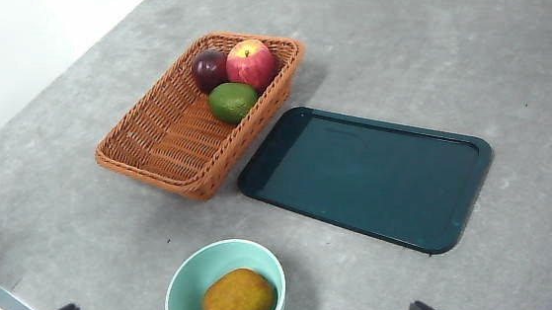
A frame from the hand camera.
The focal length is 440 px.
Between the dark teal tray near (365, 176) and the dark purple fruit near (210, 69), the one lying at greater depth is the dark purple fruit.
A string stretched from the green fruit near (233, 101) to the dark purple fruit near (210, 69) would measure 8cm.
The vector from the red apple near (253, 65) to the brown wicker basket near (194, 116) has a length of 12cm.
